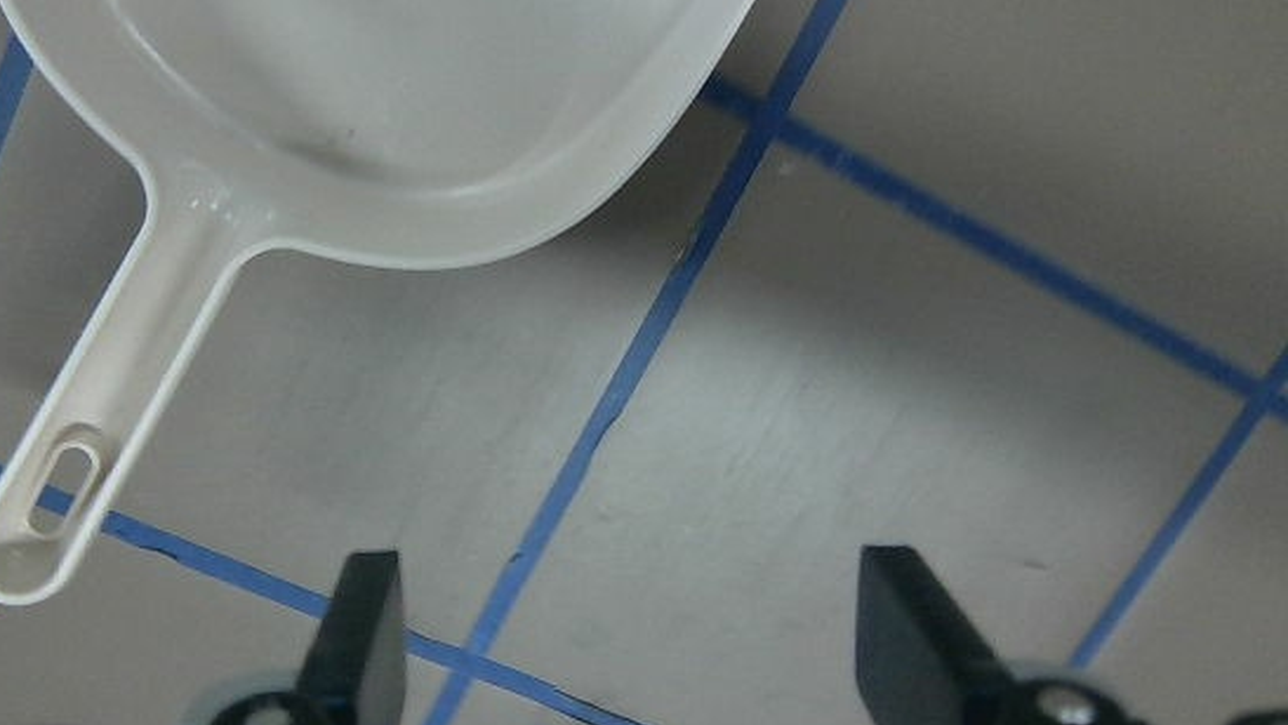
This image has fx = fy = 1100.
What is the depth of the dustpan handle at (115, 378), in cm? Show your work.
Real size ≈ 13.3 cm
Opposite edges: (0, 602), (218, 182)
Size in the image = √((218 − 0)² + (602 − 182)²) = 473 px
Distance = focal length × real size ÷ size in the image = 1100 × 13.3 ÷ 473 = 30.9 cm
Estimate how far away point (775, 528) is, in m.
0.44
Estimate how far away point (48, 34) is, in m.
0.34
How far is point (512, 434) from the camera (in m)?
0.42
